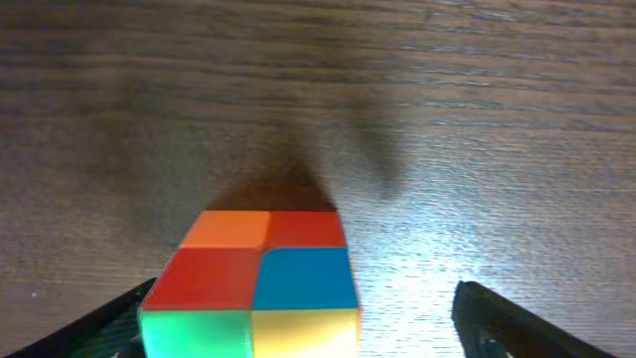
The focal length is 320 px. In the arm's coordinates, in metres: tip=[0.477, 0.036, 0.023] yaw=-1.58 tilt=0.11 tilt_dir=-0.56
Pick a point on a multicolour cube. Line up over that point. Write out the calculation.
Multicolour cube: at (252, 298)
Spot straight below the gripper: (314, 296)
Gap right in the picture ≈ -0.015 m
Gap up in the picture ≈ 0.014 m
Picture right, in the arm's axes = (cos(yaw), sin(yaw)) = (cos(-1.58), sin(-1.58)) = (-0.009, -1.000)
Picture up, in the arm's axes = (-sin(yaw), cos(yaw)) = (1.000, -0.009)
Move = gap right × picture right + gap up × picture up = -0.015 × (-0.009, -1.000) + 0.014 × (1.000, -0.009) = (0.014, 0.015) m
New position = tip + move = (0.477, 0.036) + (0.014, 0.015) = (0.491, 0.051) m
Distance to move = √(0.014² + 0.015²) = 0.021 m
Lined up before the move (within 0.02 m)? 0.021 ≥ 0.02, so no
